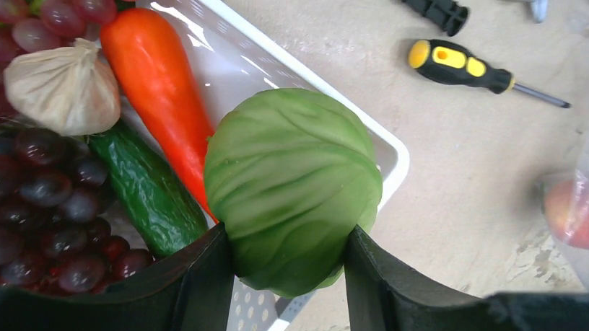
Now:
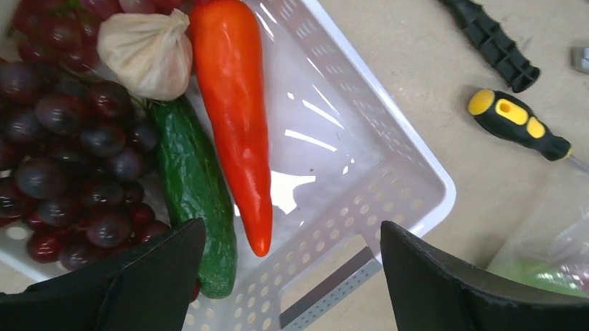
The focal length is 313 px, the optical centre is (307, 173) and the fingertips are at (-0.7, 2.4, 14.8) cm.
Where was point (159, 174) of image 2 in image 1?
[120, 204]
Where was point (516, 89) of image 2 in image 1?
[450, 33]
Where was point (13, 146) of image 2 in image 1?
out of view
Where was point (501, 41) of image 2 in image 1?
out of view
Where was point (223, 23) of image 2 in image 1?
[136, 39]
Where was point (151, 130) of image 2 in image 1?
[96, 164]
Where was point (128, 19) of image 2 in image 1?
[31, 60]
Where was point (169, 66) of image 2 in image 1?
[92, 98]
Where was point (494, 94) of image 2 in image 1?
[429, 44]
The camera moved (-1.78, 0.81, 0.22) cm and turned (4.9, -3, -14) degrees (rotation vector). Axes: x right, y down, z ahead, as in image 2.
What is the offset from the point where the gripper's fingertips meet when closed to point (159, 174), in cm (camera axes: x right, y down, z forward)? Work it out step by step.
In image 1: (120, 204)
Lens distortion: small
Without the rotation = (120, 204) rotated by (-4.9, 3, 14) degrees = (135, 186)
Parallax in x = 135 - 159 = -24 px
Pixels from centre = 135 - 307 = -172 px
Depth = (focal length * move right - pixels from centre * move ahead) / parallax = (313 * (-1.78) - (-172) * 0.22) / (-24) = (-557.14 - (-37.84)) / (-24) = -519.3 / (-24) = 21.6 cm
Right of the camera = (x - centre x) * depth / focal length = (159 - 307) * 21.6 / 313 = -10.2 cm
Down from the camera = (y - centre y) * depth / focal length = (174 - 173) * 21.6 / 313 = 0.1 cm
From the fingertips = (right, down, depth) - fingertips = (-10.2, 0.1, 21.6) - (-0.7, 2.4, 14.8) = (-9.5, -2.3, 6.8) cm
Would the fingertips close on that exact spot? no
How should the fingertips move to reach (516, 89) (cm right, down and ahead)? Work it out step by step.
In image 1: (450, 33)
Lens distortion: small
Without the rotation = (450, 33) rotated by (-4.9, 3, 14) degrees = (492, 100)
Parallax in x = 492 - 516 = -24 px
Pixels from centre = 492 - 307 = 185 px
Depth = (focal length * move right - pixels from centre * move ahead) / parallax = (313 * (-1.78) - 185 * 0.22) / (-24) = (-557.14 - 40.7) / (-24) = -597.84 / (-24) = 24.9 cm
Right of the camera ≈ 16.9 cm
Down from the camera ≈ -6.8 cm
From the fingertips = (right, down, depth) - fingertips = (16.9, -6.8, 24.9) - (-0.7, 2.4, 14.8) = (17.6, -9.2, 10.1) cm
Would the fingertips close on that exact spot? no
